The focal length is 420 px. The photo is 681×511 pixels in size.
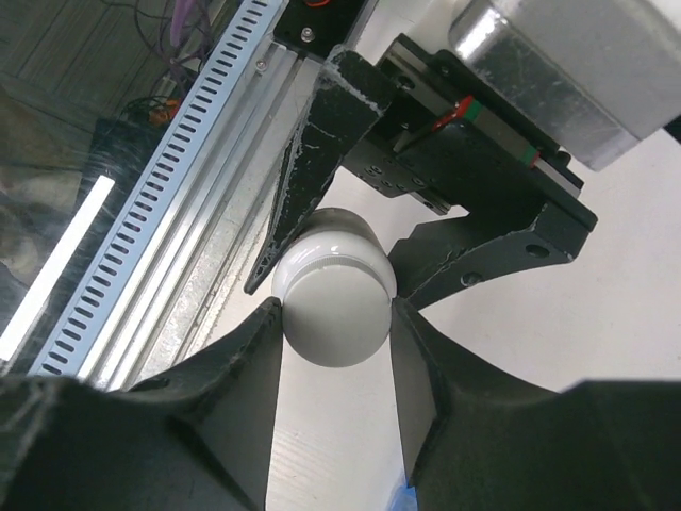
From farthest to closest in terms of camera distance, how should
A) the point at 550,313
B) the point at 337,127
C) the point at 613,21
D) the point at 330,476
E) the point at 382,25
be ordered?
the point at 382,25
the point at 550,313
the point at 330,476
the point at 337,127
the point at 613,21

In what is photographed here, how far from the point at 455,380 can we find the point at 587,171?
40.7cm

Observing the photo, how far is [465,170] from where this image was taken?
0.471 feet

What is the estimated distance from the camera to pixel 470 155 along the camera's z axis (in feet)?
0.44

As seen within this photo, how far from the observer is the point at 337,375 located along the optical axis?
0.36m

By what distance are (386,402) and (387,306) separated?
24.2cm

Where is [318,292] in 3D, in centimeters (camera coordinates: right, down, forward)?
(-0.8, 1.1, 14.0)

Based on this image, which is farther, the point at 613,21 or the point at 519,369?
the point at 519,369

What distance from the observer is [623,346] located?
14.65 inches

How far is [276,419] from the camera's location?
0.35 m

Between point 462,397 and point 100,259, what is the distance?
1.290 feet

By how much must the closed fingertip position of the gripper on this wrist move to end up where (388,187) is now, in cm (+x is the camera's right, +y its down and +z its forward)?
(2.4, -5.2, 5.3)

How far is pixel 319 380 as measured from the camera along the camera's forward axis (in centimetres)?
36.0

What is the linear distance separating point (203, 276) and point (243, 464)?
0.31 m

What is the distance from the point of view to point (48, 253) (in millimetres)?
375

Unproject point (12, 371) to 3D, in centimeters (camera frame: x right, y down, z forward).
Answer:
(-28.7, 9.8, 35.6)

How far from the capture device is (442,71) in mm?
124

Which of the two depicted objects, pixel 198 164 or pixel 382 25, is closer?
pixel 198 164

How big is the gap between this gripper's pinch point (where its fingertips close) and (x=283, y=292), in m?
0.02

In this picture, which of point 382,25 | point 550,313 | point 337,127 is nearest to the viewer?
point 337,127

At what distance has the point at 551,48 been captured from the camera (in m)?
0.07

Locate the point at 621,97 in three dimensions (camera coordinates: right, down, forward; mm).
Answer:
(49, -28, 72)

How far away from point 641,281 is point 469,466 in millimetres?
413

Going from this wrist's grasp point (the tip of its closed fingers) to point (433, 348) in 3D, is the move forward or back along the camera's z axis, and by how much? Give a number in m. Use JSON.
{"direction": "back", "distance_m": 0.053}

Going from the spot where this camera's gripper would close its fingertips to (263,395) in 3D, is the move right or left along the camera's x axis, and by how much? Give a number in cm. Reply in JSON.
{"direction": "left", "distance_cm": 1.9}

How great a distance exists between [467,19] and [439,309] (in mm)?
319

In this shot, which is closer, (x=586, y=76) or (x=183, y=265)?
(x=586, y=76)
